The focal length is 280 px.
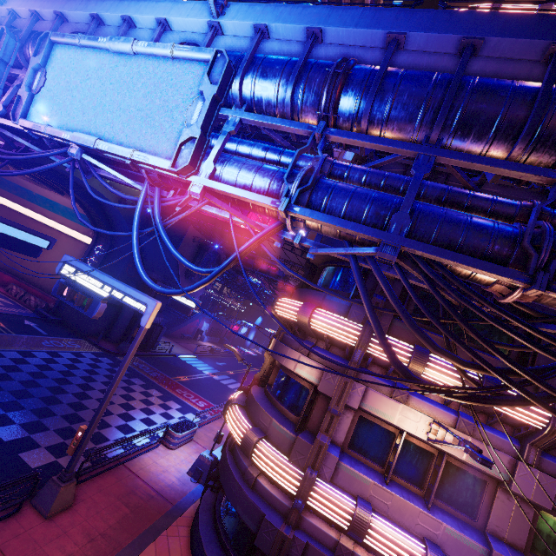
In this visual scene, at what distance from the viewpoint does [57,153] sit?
9.70 metres

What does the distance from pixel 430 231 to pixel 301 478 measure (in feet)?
24.9

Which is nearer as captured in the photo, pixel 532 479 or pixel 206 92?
pixel 206 92

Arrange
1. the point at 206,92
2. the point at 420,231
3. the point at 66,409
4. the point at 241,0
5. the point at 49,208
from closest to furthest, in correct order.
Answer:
the point at 420,231, the point at 206,92, the point at 241,0, the point at 66,409, the point at 49,208

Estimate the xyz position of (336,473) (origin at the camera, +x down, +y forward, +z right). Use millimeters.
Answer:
(5896, 8367, 1765)

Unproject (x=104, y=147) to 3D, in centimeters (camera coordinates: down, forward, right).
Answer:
(-348, 739, -461)

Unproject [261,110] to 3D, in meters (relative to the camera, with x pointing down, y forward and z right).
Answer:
(-4.59, 7.62, -0.46)

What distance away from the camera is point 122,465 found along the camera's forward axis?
12.1 metres

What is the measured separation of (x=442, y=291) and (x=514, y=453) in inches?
218

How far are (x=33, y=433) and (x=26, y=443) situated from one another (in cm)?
77

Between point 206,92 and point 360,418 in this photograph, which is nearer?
point 206,92

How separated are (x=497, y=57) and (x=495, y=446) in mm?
9707

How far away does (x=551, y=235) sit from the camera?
16.7 feet

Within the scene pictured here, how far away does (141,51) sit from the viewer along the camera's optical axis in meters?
7.45

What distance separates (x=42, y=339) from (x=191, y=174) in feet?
74.6

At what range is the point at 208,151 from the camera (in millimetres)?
7961

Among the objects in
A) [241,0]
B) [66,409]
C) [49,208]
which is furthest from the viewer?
[49,208]

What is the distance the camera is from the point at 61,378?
17109 millimetres

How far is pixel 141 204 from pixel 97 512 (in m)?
10.5

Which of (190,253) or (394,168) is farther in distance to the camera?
(190,253)

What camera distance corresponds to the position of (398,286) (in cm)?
978

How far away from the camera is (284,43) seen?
7.51 metres

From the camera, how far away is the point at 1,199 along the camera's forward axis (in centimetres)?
3166
